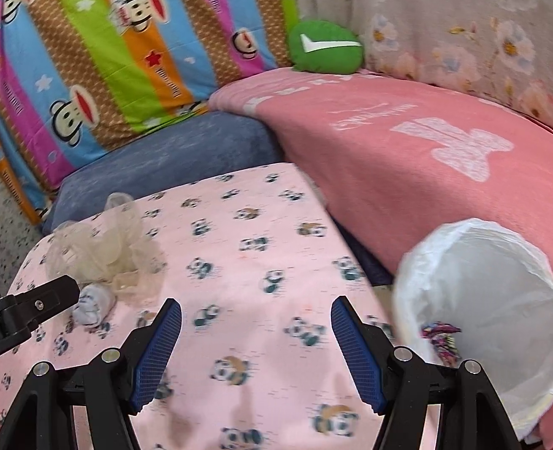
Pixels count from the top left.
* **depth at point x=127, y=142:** 863 mm
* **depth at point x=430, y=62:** 740 mm
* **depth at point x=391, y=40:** 804 mm
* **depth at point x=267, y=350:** 218 mm
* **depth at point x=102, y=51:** 599 mm
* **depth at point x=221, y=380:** 199 mm
